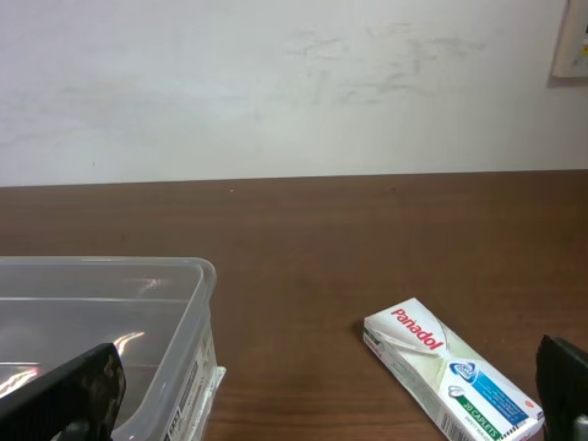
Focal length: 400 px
The arm's lateral step to align the jaws with the white cardboard Panadol box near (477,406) is 0.098 meters right.
In this image, the container near (21,311) sits on the gripper's left.
To point right at the white cardboard Panadol box, the image-frame shift for the gripper is down.
Moving straight along its axis, the tool tip reaches the level of the container near (21,311) after 0.164 meters.
